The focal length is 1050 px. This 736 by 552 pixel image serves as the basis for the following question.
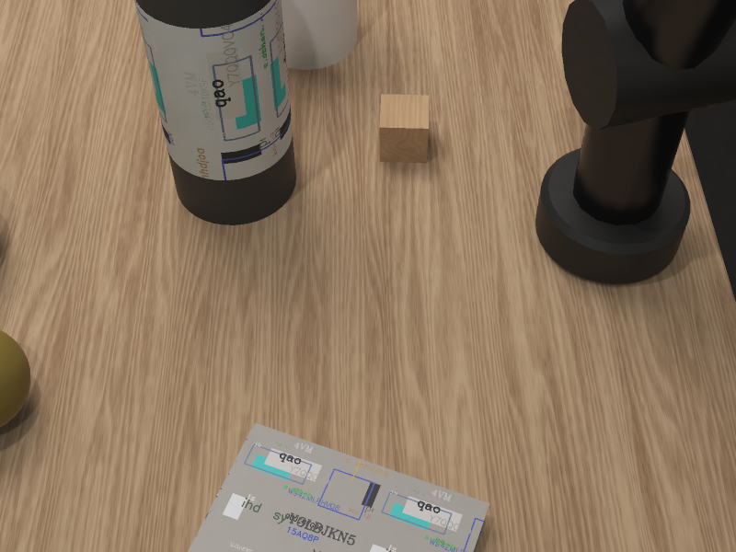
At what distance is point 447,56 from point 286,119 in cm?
17.6

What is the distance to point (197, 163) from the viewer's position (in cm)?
60.4

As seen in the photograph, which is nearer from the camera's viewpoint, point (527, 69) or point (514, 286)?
point (514, 286)

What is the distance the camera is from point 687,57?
48.9 centimetres

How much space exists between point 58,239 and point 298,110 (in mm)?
180

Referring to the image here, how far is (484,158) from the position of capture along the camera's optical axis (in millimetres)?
676

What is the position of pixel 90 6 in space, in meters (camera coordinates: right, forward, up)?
(-0.204, 0.774, 0.198)

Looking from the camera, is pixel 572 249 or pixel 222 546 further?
pixel 572 249

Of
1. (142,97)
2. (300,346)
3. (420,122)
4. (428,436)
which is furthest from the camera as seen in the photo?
(142,97)

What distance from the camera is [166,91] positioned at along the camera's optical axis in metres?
0.569

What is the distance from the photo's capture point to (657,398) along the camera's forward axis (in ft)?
1.853

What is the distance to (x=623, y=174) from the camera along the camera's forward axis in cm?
56.3

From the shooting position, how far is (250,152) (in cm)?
59.8

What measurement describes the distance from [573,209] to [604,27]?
0.440 ft

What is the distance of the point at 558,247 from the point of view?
1.993 feet

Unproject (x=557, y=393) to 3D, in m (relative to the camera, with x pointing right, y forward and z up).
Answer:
(0.102, 0.567, -0.063)

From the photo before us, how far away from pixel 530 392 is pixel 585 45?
0.605ft
